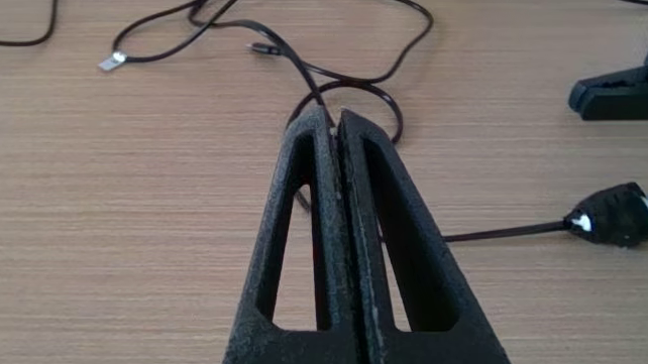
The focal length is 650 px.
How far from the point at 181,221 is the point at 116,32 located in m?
0.186

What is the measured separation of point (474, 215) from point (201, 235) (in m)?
0.151

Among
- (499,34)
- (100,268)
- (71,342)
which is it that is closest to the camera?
(71,342)

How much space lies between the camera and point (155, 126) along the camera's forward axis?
0.403m

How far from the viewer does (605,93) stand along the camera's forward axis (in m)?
0.414

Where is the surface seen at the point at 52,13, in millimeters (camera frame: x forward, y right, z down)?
(474, -205, -127)

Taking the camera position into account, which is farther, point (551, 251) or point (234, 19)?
point (234, 19)

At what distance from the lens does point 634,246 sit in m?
0.362

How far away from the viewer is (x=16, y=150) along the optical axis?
15.17 inches

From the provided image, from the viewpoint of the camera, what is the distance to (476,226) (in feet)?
1.200

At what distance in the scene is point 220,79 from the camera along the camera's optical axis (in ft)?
1.424

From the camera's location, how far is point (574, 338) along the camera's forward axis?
32.4cm

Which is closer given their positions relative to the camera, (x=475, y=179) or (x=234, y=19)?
(x=475, y=179)

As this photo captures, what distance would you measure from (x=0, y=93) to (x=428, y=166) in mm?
282

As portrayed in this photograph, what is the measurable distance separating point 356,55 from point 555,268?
0.196 meters

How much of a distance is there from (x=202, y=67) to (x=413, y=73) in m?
0.145

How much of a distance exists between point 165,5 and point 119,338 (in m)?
0.279

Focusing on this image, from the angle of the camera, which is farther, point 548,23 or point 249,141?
point 548,23

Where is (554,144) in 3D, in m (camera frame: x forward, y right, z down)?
(0.410, 0.141, -0.023)

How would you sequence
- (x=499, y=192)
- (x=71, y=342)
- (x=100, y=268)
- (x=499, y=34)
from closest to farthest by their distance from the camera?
(x=71, y=342)
(x=100, y=268)
(x=499, y=192)
(x=499, y=34)

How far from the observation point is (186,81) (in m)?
0.433

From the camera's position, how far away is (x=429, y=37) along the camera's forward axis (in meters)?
0.473

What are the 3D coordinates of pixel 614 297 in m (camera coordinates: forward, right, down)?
(0.340, 0.145, 0.058)
